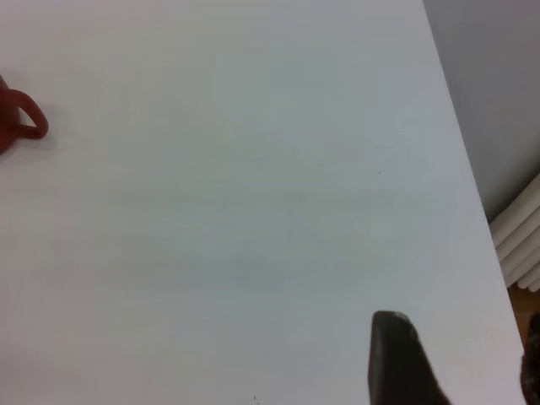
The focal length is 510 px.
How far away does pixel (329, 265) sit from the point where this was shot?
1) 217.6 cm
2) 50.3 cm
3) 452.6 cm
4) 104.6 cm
2
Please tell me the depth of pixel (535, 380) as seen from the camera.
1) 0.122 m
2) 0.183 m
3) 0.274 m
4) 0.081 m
1
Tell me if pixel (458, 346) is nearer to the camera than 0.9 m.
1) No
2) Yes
2
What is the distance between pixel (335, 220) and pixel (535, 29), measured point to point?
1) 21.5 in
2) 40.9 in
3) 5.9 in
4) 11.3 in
1
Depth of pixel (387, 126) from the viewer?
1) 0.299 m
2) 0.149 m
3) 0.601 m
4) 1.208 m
3
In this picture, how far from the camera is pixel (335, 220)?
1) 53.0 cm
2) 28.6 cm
1
